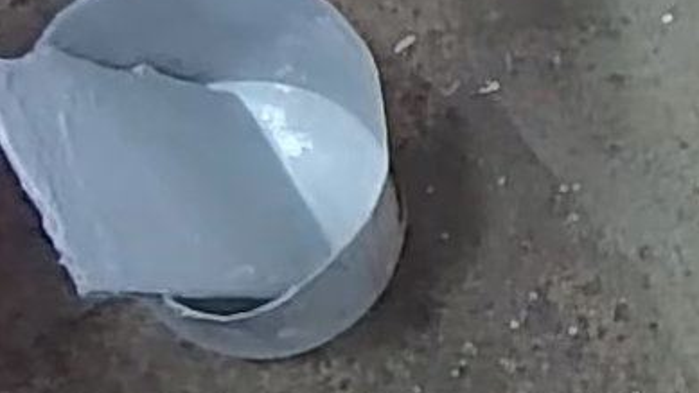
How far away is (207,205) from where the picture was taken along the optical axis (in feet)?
1.856

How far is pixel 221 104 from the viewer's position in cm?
65.3

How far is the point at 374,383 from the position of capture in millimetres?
639

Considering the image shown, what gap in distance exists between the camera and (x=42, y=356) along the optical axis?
0.665m

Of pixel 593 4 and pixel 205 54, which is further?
pixel 593 4

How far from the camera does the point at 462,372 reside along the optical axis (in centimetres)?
63.7

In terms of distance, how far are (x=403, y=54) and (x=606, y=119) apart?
123 mm

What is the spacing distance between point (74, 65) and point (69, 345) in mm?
183

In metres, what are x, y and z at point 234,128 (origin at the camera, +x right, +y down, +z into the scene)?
(-0.061, -0.036, 0.651)

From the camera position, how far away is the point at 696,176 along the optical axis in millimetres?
658

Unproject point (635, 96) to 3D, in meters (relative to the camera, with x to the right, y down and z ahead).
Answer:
(0.164, -0.058, 0.679)

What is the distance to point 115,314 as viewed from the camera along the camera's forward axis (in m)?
0.670

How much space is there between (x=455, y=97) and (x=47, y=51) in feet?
0.798

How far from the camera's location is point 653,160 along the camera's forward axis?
2.181 ft

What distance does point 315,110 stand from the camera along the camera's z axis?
65.6 centimetres

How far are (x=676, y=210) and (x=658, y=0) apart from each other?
12.9 cm

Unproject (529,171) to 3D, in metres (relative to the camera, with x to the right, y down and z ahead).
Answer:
(0.102, -0.014, 0.670)

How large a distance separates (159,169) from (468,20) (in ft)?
0.781

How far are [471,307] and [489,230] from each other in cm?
4.5
